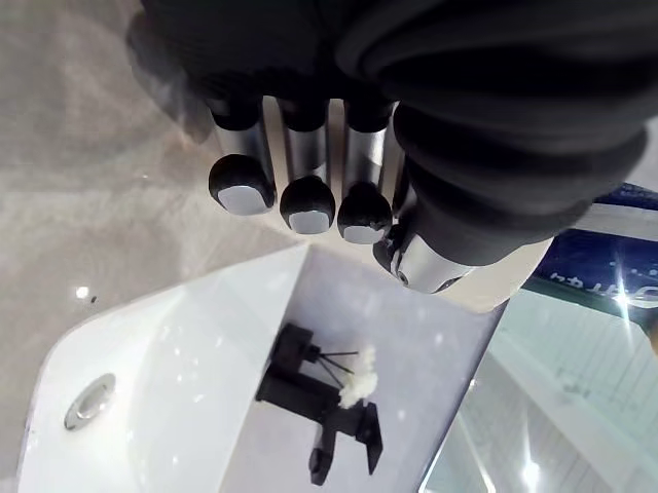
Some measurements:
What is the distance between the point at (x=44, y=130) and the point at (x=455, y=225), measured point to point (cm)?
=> 15.8
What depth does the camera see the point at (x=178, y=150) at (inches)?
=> 7.1
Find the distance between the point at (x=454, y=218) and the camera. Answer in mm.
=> 71
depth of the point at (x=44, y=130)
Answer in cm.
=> 12.2
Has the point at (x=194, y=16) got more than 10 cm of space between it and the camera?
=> no
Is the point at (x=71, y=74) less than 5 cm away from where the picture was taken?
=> no
